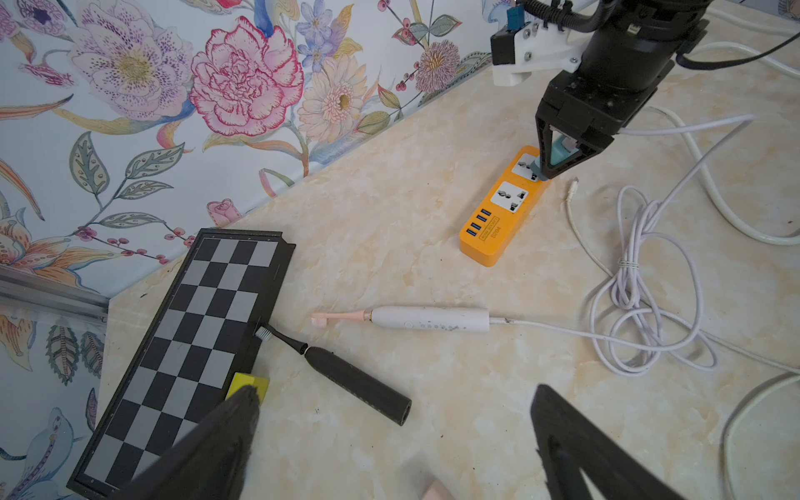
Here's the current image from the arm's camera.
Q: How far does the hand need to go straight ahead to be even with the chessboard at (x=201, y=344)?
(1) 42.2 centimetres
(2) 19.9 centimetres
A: 2
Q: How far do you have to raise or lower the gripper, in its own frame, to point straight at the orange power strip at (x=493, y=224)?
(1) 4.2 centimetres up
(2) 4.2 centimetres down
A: 2
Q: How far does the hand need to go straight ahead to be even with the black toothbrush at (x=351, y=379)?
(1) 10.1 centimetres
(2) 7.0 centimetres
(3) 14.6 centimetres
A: 3
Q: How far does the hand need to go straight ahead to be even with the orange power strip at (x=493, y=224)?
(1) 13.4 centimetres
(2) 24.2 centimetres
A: 2
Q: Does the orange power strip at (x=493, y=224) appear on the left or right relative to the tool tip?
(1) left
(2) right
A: 2
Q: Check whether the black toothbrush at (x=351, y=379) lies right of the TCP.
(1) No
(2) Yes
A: 1
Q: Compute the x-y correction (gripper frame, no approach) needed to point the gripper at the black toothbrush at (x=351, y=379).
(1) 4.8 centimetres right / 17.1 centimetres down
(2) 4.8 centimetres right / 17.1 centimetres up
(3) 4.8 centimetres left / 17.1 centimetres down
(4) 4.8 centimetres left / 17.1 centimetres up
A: 3
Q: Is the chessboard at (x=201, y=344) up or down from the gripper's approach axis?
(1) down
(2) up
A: 1
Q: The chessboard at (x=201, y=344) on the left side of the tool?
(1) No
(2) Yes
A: 2
